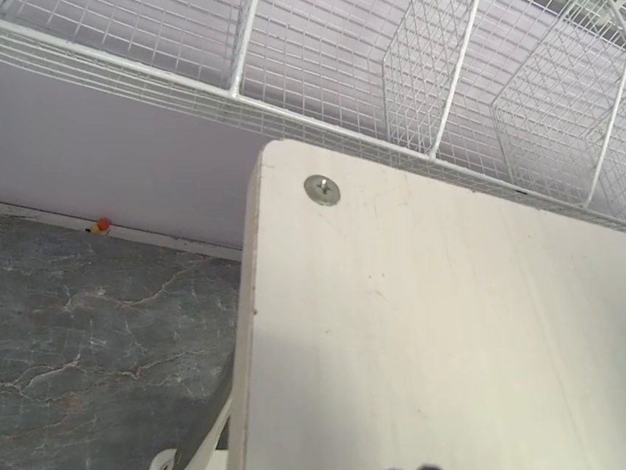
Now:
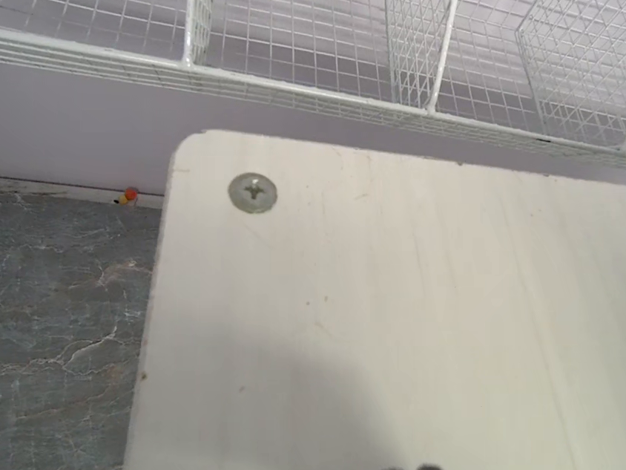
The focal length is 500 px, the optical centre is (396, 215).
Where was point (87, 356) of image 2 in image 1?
[46, 382]
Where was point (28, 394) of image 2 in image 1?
out of view
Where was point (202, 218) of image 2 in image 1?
[286, 203]
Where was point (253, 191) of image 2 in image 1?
[323, 188]
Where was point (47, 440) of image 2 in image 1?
out of view
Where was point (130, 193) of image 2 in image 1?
[103, 223]
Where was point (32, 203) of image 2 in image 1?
[3, 223]
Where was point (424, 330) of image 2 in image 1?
[457, 309]
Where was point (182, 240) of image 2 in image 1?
[273, 218]
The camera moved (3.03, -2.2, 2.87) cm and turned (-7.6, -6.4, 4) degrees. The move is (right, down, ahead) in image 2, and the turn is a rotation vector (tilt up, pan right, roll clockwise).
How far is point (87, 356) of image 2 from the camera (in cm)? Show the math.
Same point in image 1: (46, 382)
Lens distortion: small, but non-square pixels can throw off triangulation
Estimated depth ≈ 41.0 cm
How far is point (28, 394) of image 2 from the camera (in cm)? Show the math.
Same point in image 1: out of view, so can't triangulate
Estimated depth ≈ 38.3 cm
